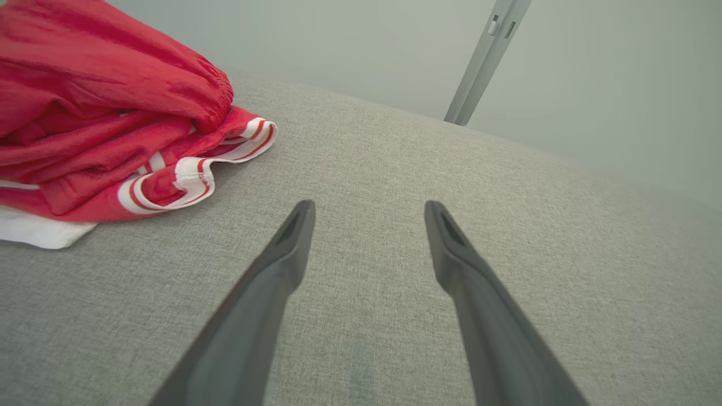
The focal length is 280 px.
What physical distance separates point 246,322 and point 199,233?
0.129 meters

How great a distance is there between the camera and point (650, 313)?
20.4 cm

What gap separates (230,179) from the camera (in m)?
0.205

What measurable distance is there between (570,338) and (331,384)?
0.158m

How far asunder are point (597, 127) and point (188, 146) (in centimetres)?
90.2

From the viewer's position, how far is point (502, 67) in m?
0.639

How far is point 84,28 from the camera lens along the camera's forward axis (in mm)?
159

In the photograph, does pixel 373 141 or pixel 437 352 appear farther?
pixel 373 141

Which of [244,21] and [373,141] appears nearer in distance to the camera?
[373,141]

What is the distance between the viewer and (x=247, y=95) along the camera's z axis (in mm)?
305

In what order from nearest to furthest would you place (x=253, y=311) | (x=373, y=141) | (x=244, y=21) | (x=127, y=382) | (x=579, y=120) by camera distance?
(x=253, y=311) < (x=127, y=382) < (x=373, y=141) < (x=244, y=21) < (x=579, y=120)

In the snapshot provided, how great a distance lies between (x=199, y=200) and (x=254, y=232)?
0.039 meters

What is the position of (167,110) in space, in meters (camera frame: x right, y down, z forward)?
(-0.122, -0.053, 0.169)

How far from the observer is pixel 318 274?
0.556ft

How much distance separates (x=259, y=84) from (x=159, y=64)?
0.568ft

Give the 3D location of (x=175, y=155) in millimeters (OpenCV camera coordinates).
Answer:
(-124, -26, 180)

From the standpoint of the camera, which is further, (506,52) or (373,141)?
(506,52)

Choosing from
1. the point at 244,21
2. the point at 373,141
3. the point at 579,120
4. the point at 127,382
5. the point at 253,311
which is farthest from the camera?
the point at 579,120

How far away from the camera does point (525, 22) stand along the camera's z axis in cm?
57.6

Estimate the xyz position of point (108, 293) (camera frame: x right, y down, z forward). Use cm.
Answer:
(-13.1, 5.1, 13.6)

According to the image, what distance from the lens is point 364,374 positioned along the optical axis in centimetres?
13.9

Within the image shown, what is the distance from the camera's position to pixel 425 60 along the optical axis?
640 millimetres

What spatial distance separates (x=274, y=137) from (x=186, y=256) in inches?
4.81
